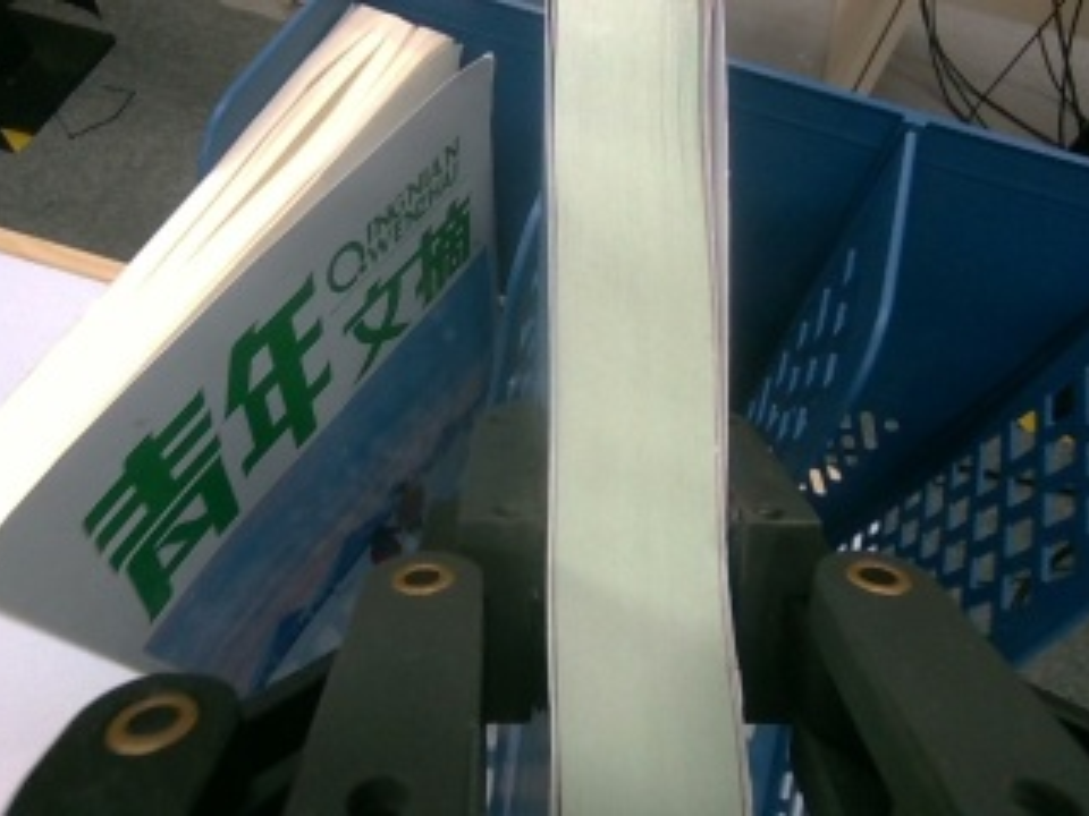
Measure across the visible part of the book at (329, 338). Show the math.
Actual span ≈ 18.1 cm
Edges: (65, 637), (489, 158)
Span in the image = √((489 − 65)² + (637 − 158)²) = 640 px
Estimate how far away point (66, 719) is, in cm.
36.0
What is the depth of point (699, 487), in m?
0.07
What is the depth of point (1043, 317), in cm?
23.8
